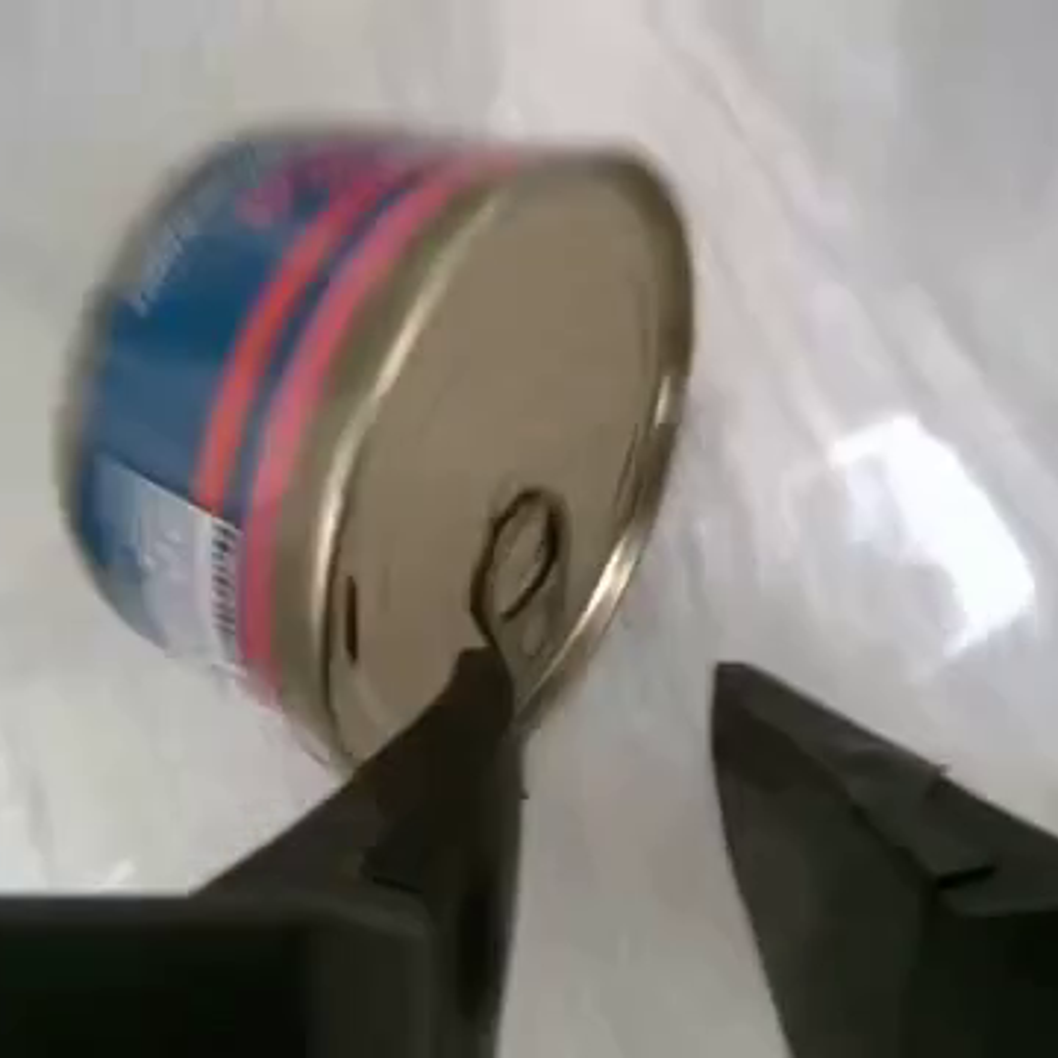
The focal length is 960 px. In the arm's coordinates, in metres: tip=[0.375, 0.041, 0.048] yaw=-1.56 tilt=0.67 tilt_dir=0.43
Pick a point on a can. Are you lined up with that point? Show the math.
Can: pixel (386, 442)
Where the gripper would land if lowered vertically: (690, 721)
Offset right in the picture ≈ -0.018 m
Offset up in the picture ≈ 0.023 m
Picture right, in the arm's axes = (cos(yaw), sin(yaw)) = (cos(-1.56), sin(-1.56)) = (0.011, -1.000)
Picture up, in the arm's axes = (-sin(yaw), cos(yaw)) = (1.000, 0.011)
Move = offset right × picture right + offset up × picture up = -0.018 × (0.011, -1.000) + 0.023 × (1.000, 0.011) = (0.023, 0.018) m
Target = tip + move = (0.375, 0.041) + (0.023, 0.018) = (0.398, 0.059) m
Distance to move = √(0.023² + 0.018²) = 0.029 m
Lined up (within 0.02 m)? 0.029 ≥ 0.02, so no
